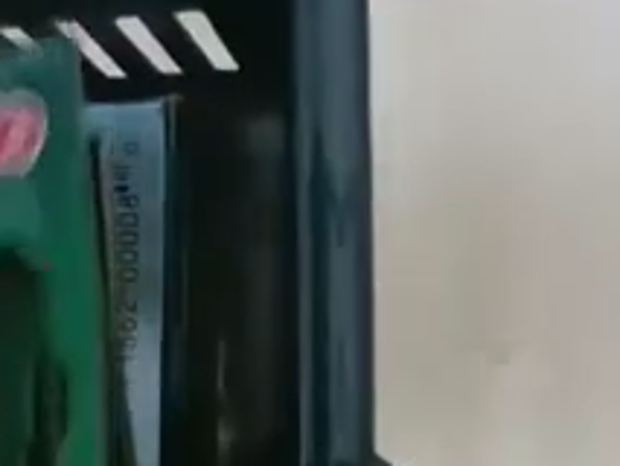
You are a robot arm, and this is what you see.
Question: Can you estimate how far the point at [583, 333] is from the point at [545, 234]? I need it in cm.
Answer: Measured point to point, the point at [545, 234] and the point at [583, 333] are 2.2 centimetres apart.

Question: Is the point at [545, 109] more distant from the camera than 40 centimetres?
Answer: Nope.

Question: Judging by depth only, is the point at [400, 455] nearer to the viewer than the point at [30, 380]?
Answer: Nope.

